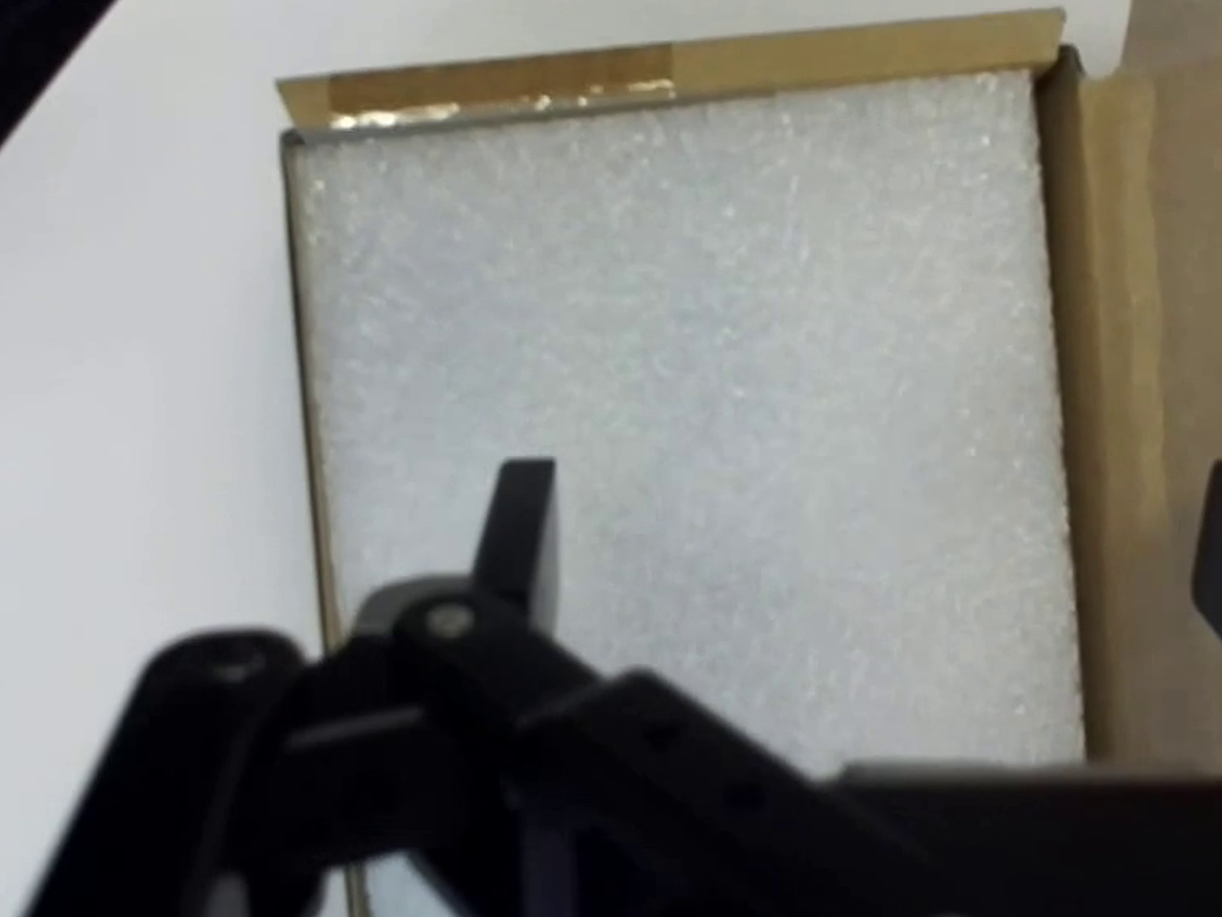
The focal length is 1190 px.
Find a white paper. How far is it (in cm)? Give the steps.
Location: (692, 266)
Opposite edges: (314, 475), (1059, 416)
Apparent size = √((1059 - 314)² + (475 - 416)²) = 747 px
Actual size ≈ 12.2 cm
Distance from the camera = focal length · actual size / apparent size = 1190 · 12.2 / 747 = 19.4 cm
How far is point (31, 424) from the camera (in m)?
0.23
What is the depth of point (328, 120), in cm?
18.8
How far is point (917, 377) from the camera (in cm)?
19.3
